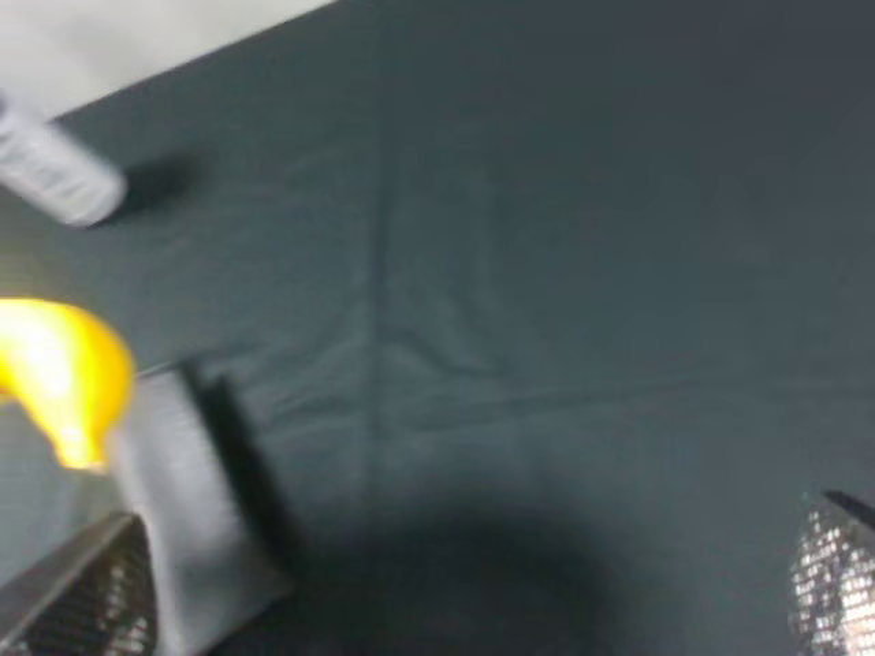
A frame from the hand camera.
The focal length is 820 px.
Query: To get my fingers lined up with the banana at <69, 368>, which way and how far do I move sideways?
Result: left: 136 millimeters
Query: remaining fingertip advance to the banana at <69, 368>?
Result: 175 millimeters
